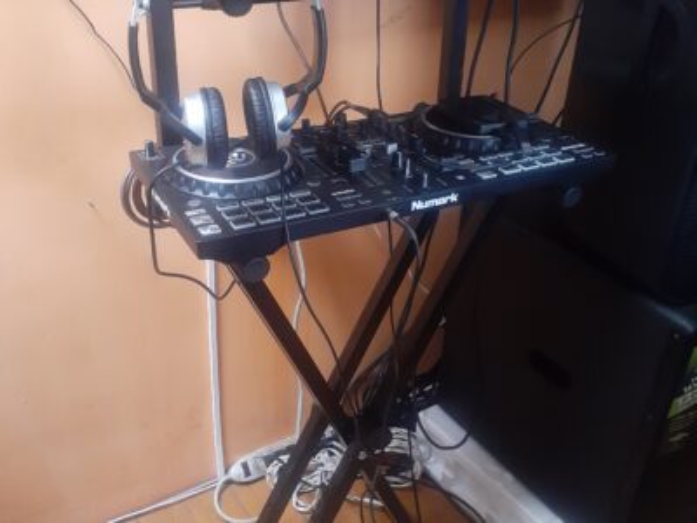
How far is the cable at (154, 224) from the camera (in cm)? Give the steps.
Opposite edges: (153, 176), (223, 300)
Real span ≈ 16.0 cm
Span in the image = √((223 − 153)² + (300 − 176)²) = 142 px
Focal length ≈ 540 px
Distance = focal length × real span / span in the image = 540 × 16.0 / 142 = 60.8 cm
